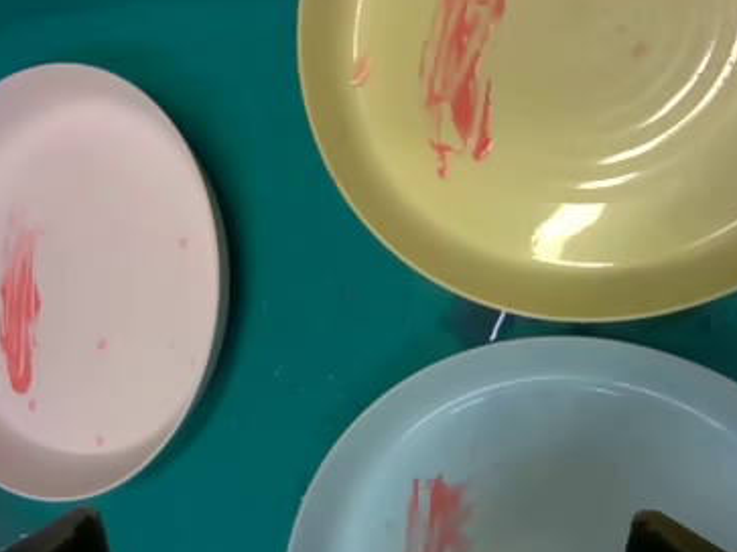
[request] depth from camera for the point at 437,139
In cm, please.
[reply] Close to 22.9 cm.
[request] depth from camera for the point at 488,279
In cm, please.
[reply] Close to 21.3 cm.
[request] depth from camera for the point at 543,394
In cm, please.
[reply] Close to 21.0 cm.
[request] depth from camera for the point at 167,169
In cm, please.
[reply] Close to 27.5 cm.
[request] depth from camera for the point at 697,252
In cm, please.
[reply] Close to 19.4 cm.
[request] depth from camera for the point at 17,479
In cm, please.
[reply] Close to 28.4 cm.
